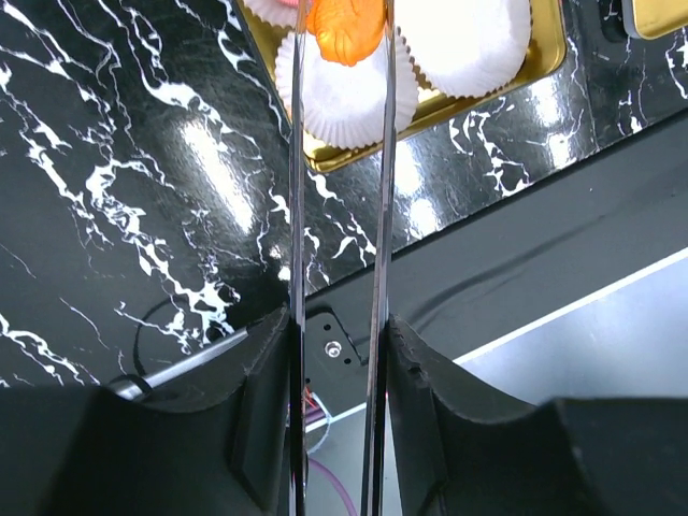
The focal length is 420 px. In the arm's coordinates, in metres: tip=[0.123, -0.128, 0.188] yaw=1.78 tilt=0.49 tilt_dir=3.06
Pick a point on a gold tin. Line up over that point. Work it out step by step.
Gold tin: pixel (545, 54)
Spot straight below the gripper: (305, 194)
Gap right in the image ~ 0.152 m
Gap up in the image ~ 0.098 m
Image right, in the arm's axes = (cos(yaw), sin(yaw)) = (cos(1.78), sin(1.78)) = (-0.208, 0.978)
Image up, in the arm's axes = (-sin(yaw), cos(yaw)) = (-0.978, -0.208)
Move = gap right * image right + gap up * image up = 0.152 * (-0.208, 0.978) + 0.098 * (-0.978, -0.208) = (-0.127, 0.128) m
Target = tip + move = (0.123, -0.128) + (-0.127, 0.128) = (-0.004, 0.000) m
Length of the move = sqrt((-0.127)**2 + 0.128**2) = 0.180 m
Lined up to begin with (within 0.02 m)? 0.180 >= 0.02, so no
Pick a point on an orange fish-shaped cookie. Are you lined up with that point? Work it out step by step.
Orange fish-shaped cookie: pixel (347, 27)
Spot straight below the gripper: (305, 194)
Gap right in the image ~ 0.007 m
Gap up in the image ~ 0.095 m
Image right, in the arm's axes = (cos(yaw), sin(yaw)) = (cos(1.78), sin(1.78)) = (-0.208, 0.978)
Image up, in the arm's axes = (-sin(yaw), cos(yaw)) = (-0.978, -0.208)
Move = gap right * image right + gap up * image up = 0.007 * (-0.208, 0.978) + 0.095 * (-0.978, -0.208) = (-0.094, -0.013) m
Target = tip + move = (0.123, -0.128) + (-0.094, -0.013) = (0.029, -0.141) m
Length of the move = sqrt((-0.094)**2 + (-0.013)**2) = 0.095 m
Lined up (within 0.02 m)? 0.095 >= 0.02, so no
